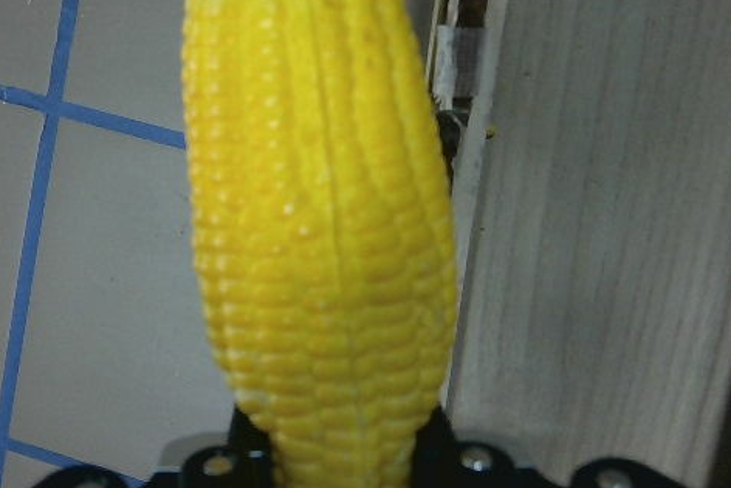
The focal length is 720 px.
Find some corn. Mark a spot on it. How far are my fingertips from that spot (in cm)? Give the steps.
Where the fingertips would meet: at (329, 401), depth ≈ 16.0 cm
Corn: at (326, 261), depth ≈ 11.7 cm
Forward = object depth - fingertip depth = 11.7 - 16.0 = -4.3 cm
Right of the fingertips ≈ -0.4 cm
Down from the fingertips ≈ -3.8 cm
Total distance = sqrt(forward^2 + right^2 + down^2) = sqrt((-4.3)^2 + (-0.4)^2 + (-3.8)^2) = 5.8 cm
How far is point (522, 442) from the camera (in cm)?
30.2
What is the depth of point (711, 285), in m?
0.28
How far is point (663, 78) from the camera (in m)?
0.27
